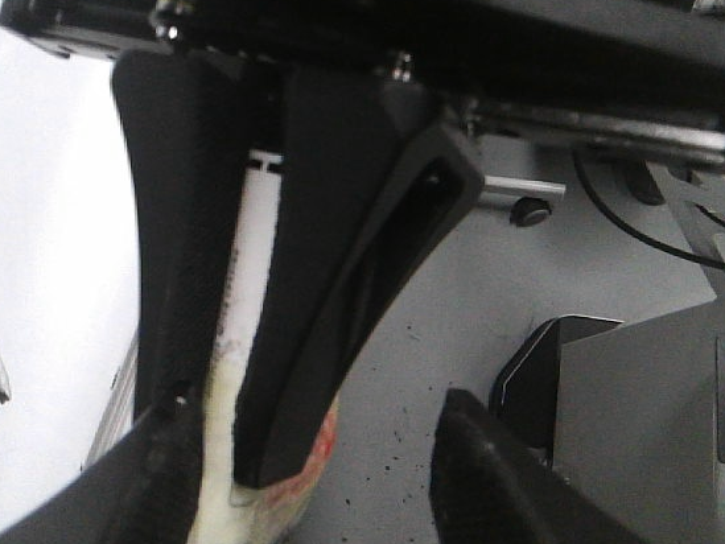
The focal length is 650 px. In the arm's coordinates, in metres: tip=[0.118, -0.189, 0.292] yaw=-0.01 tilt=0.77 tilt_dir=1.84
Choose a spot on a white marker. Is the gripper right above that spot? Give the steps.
White marker: at (230, 540)
Spot straight below the gripper: (319, 434)
Offset right in the image ≈ -0.015 m
Offset up in the image ≈ -0.017 m
Image right, in the arm's axes = (cos(yaw), sin(yaw)) = (cos(-0.01), sin(-0.01)) = (1.000, -0.010)
Image up, in the arm's axes = (-sin(yaw), cos(yaw)) = (0.010, 1.000)
Move = offset right · image right + offset up · image up = -0.015 · (1.000, -0.010) + (-0.017) · (0.010, 1.000) = (-0.015, -0.017) m
New position = tip + move = (0.118, -0.189) + (-0.015, -0.017) = (0.103, -0.206) m
Length of the move = √((-0.015)² + (-0.017)²) = 0.023 m
Lined up (within 0.02 m)? 0.023 ≥ 0.02, so no
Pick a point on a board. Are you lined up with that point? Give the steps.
Board: at (24, 157)
Spot straight below the gripper: (319, 434)
Offset right in the image ≈ -0.169 m
Offset up in the image ≈ 0.136 m
Image right, in the arm's axes = (cos(yaw), sin(yaw)) = (cos(-0.01), sin(-0.01)) = (1.000, -0.010)
Image up, in the arm's axes = (-sin(yaw), cos(yaw)) = (0.010, 1.000)
Move = offset right · image right + offset up · image up = -0.169 · (1.000, -0.010) + 0.136 · (0.010, 1.000) = (-0.168, 0.138) m
New position = tip + move = (0.118, -0.189) + (-0.168, 0.138) = (-0.050, -0.051) m
Length of the move = √((-0.168)² + 0.138²) = 0.217 m
Lined up (within 0.02 m)? 0.217 ≥ 0.02, so no
